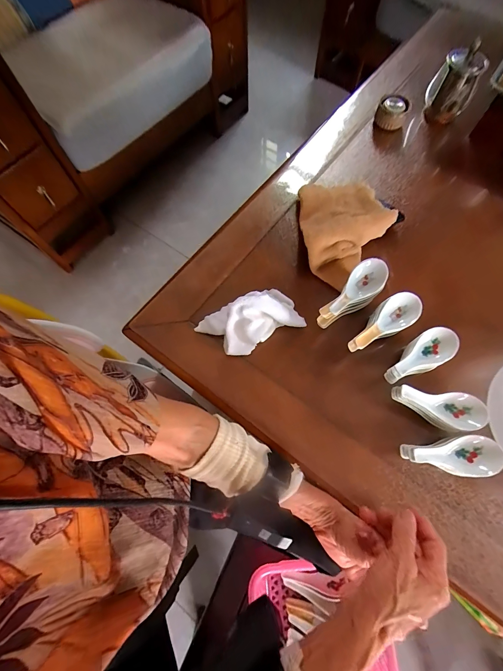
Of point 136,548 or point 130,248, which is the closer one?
point 136,548

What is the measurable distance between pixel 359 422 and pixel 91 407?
0.356m

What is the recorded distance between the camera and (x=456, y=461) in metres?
0.348

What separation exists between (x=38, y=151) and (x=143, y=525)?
0.953 metres

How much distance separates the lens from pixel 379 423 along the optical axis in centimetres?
41.7

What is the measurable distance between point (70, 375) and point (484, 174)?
892 millimetres

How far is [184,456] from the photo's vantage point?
0.300 meters

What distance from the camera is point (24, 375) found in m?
0.168

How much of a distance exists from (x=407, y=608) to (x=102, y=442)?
285mm

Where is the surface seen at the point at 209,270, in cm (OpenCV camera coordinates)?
(-7.1, -10.9, 48.8)

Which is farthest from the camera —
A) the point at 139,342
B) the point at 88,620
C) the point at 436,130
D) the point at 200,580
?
the point at 200,580

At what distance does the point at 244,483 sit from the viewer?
0.314 meters

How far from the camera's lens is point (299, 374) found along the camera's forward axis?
42.8 cm

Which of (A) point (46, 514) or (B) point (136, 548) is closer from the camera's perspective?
(A) point (46, 514)

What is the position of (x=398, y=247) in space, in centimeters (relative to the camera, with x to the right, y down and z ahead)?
(26.9, -15.9, 52.0)

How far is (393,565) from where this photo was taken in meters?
0.240

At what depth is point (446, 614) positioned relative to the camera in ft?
2.373

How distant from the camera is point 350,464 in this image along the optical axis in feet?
1.261

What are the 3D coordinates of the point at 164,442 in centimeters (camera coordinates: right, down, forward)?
(-8.5, 10.6, 27.8)

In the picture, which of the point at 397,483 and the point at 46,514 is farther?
the point at 397,483

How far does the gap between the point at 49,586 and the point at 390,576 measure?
28.4 cm

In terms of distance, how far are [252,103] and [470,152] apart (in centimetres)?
123.3

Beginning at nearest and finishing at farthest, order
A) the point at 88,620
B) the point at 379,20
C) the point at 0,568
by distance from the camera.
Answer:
the point at 0,568, the point at 88,620, the point at 379,20
